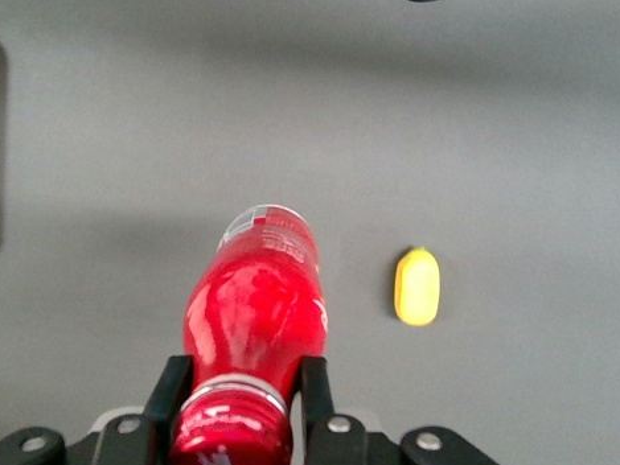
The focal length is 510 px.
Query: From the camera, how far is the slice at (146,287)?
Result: I don't see the slice anywhere in the frame.
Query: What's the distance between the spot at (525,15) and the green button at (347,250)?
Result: There isn't a green button in this view.
